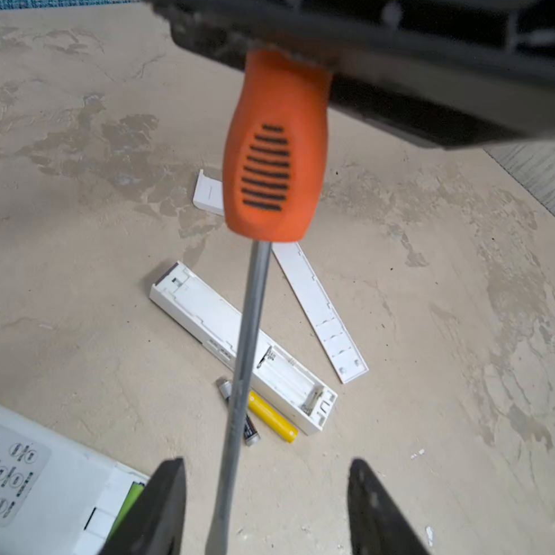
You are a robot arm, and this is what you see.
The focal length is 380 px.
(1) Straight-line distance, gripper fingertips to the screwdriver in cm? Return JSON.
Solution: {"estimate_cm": 7.6}
